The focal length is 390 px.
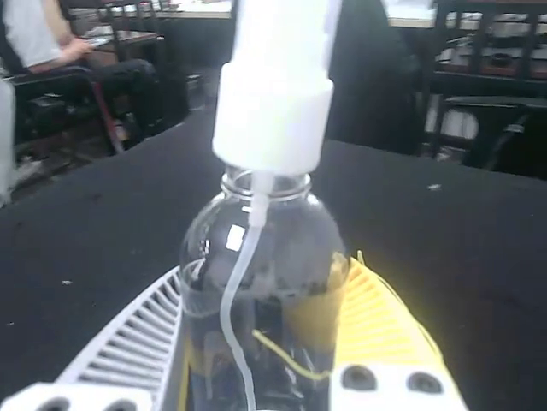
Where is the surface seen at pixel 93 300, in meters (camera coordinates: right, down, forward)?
(-0.128, 0.074, 0.292)

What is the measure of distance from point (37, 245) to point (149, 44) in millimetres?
1887

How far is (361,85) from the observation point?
2.539 feet

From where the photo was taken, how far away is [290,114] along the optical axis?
0.074 metres

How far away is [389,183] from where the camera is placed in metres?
0.424

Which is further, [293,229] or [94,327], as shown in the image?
[94,327]

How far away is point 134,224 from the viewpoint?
0.380 meters

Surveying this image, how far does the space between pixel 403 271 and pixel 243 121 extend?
0.264 meters

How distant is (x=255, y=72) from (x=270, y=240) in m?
0.035

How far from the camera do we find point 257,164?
78 millimetres

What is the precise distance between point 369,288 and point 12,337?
26.5cm

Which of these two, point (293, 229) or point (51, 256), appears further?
point (51, 256)

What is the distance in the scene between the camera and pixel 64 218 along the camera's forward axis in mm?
394

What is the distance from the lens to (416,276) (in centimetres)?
29.9

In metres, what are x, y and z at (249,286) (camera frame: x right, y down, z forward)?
(-0.003, 0.019, 0.087)

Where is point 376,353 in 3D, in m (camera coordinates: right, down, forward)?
(0.026, 0.034, 0.089)

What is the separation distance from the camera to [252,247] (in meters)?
0.086

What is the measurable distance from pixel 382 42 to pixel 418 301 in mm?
636

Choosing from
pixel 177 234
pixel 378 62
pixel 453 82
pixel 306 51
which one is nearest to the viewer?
pixel 306 51

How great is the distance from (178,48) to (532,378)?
7.781 ft

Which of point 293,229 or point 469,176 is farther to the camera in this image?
point 469,176

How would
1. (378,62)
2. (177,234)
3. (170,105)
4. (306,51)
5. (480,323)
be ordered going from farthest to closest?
(170,105) > (378,62) > (177,234) > (480,323) > (306,51)

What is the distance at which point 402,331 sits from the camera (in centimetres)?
9.1
